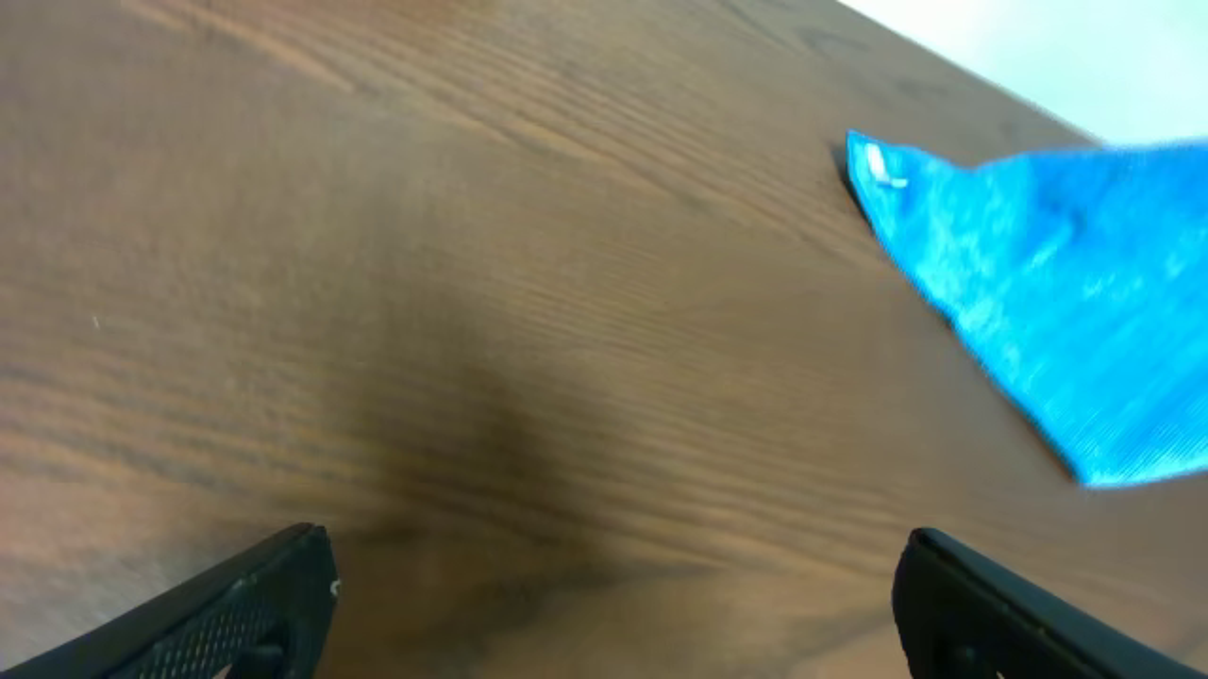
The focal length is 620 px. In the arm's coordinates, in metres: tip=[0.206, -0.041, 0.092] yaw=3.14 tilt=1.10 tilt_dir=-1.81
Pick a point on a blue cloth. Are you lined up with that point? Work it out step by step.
Blue cloth: pixel (1046, 242)
Where the gripper would land, going straight down: (448, 641)
Error right in the image ≈ 0.322 m
Error up in the image ≈ 0.237 m
Image right, in the arm's axes = (cos(yaw), sin(yaw)) = (cos(3.14), sin(3.14)) = (-1.000, 0.002)
Image up, in the arm's axes = (-sin(yaw), cos(yaw)) = (-0.002, -1.000)
Move = error right * image right + error up * image up = 0.322 * (-1.000, 0.002) + 0.237 * (-0.002, -1.000) = (-0.322, -0.236) m
Goal = tip + move = (0.206, -0.041) + (-0.322, -0.236) = (-0.116, -0.277) m
Distance to move = sqrt((-0.322)^2 + (-0.236)^2) = 0.399 m
Lined up (within 0.02 m)? 0.399 >= 0.02, so no
